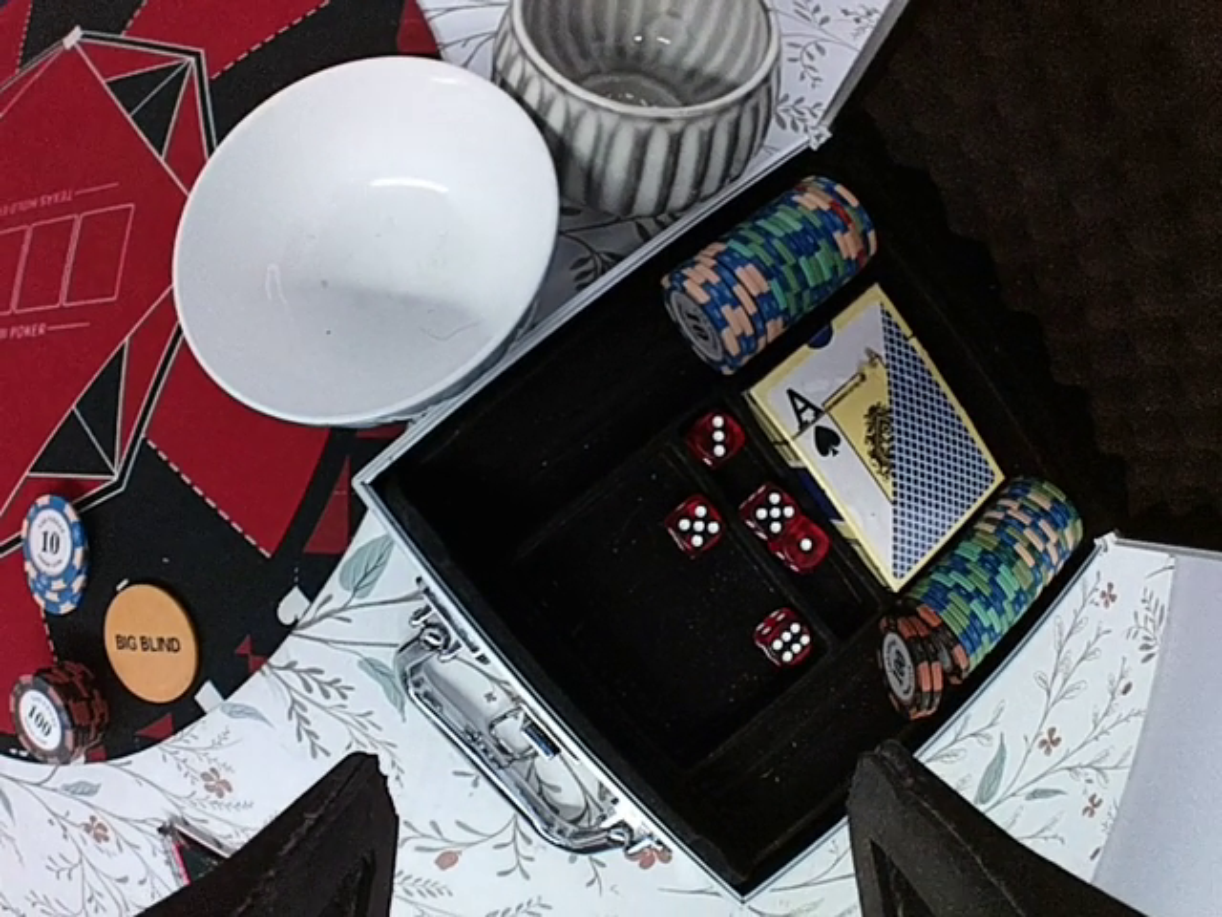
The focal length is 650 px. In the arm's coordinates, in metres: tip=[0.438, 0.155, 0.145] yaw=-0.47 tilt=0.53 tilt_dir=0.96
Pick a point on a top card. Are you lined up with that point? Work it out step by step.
Top card: pixel (860, 405)
Going straight down, the gripper lands at: (591, 642)
Gap right in the picture ≈ 0.093 m
Gap up in the picture ≈ 0.078 m
Picture right, in the arm's axes = (cos(yaw), sin(yaw)) = (cos(-0.47), sin(-0.47)) = (0.892, -0.453)
Picture up, in the arm's axes = (-sin(yaw), cos(yaw)) = (0.453, 0.892)
Move = gap right × picture right + gap up × picture up = 0.093 × (0.892, -0.453) + 0.078 × (0.453, 0.892) = (0.118, 0.027) m
Goal = tip + move = (0.438, 0.155) + (0.118, 0.027) = (0.556, 0.182) m
Length of the move = √(0.118² + 0.027²) = 0.121 m
Lined up (within 0.02 m)? 0.121 ≥ 0.02, so no
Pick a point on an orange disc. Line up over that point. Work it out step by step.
Orange disc: pixel (149, 635)
Going straight down, the gripper lands at: (591, 642)
Gap right in the picture ≈ -0.178 m
Gap up in the picture ≈ -0.005 m
Picture right, in the arm's axes = (cos(yaw), sin(yaw)) = (cos(-0.47), sin(-0.47)) = (0.892, -0.453)
Picture up, in the arm's axes = (-sin(yaw), cos(yaw)) = (0.453, 0.892)
Move = gap right × picture right + gap up × picture up = -0.178 × (0.892, -0.453) + (-0.005) × (0.453, 0.892) = (-0.161, 0.076) m
Goal = tip + move = (0.438, 0.155) + (-0.161, 0.076) = (0.277, 0.231) m
Length of the move = √((-0.161)² + 0.076²) = 0.178 m
Lined up to begin with (within 0.02 m)? 0.178 ≥ 0.02, so no
